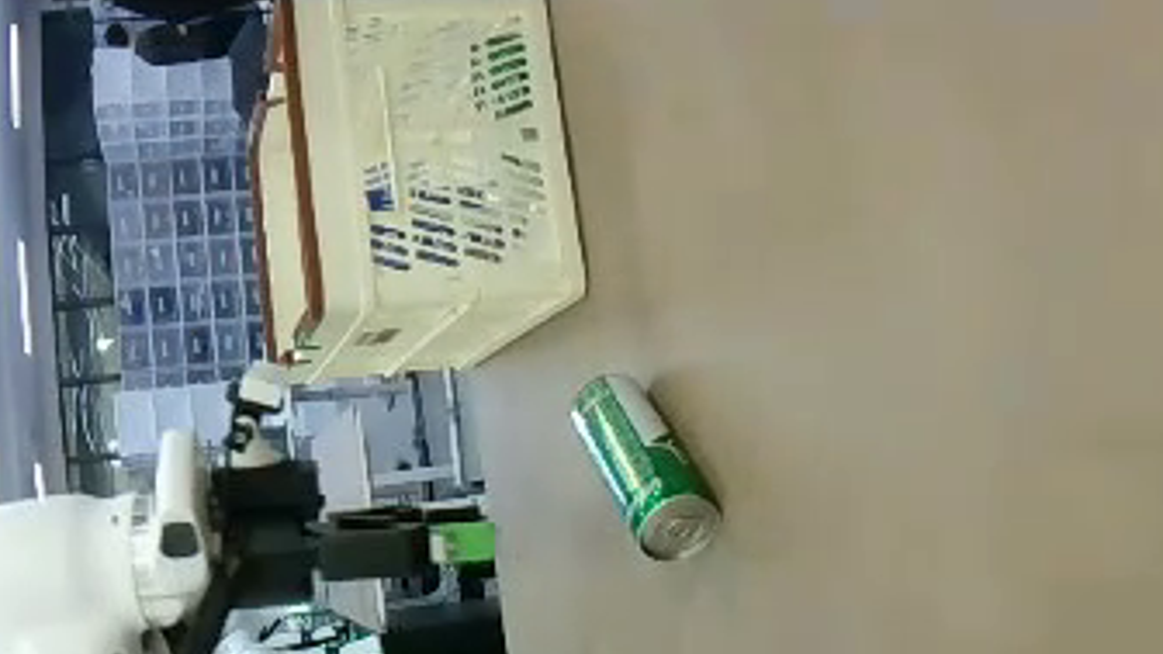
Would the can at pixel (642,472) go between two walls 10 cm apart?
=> yes
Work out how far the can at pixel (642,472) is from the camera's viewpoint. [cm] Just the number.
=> 73.5
